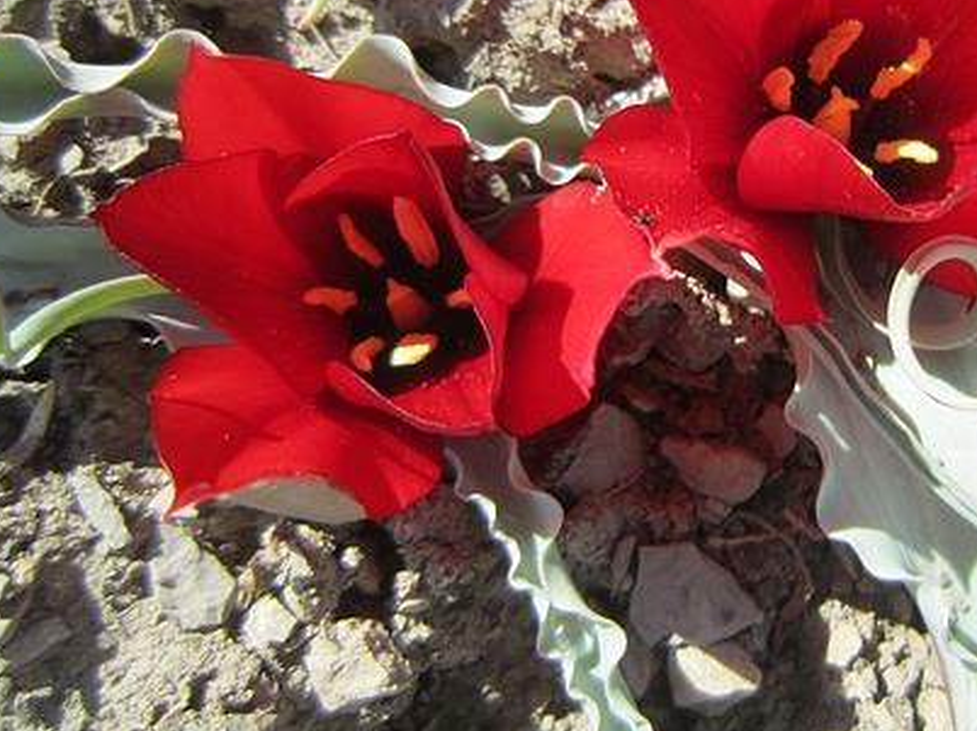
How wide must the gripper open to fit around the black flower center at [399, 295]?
approx. 1.9 centimetres

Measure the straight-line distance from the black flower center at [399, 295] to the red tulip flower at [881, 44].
approx. 6.4 centimetres

